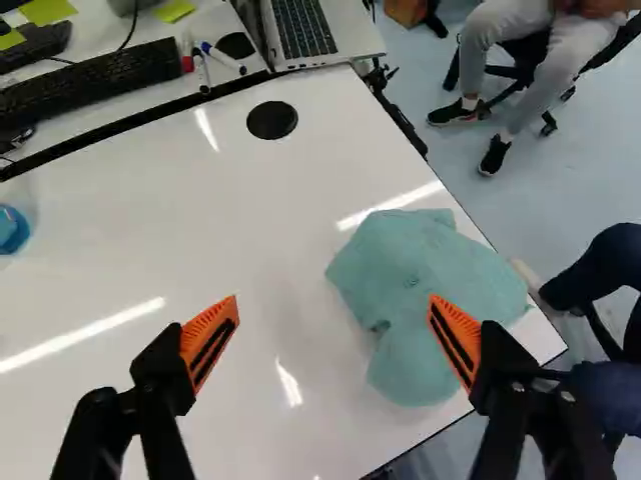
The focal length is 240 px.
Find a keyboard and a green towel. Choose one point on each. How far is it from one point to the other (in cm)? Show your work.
Keyboard: at (303, 29), depth ≈ 47.7 cm
Green towel: at (402, 257), depth ≈ 26.6 cm
Gap in the image plane ≈ 47.2 cm
Depth gap = 47.7 - 26.6 = 21.1 cm
Straight-line distance = √(gap in the image plane² + depth gap²) = √(47.2² + 21.1²) = 51.7 cm
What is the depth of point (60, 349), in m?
0.286
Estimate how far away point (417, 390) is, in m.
0.225
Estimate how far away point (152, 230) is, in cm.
34.5
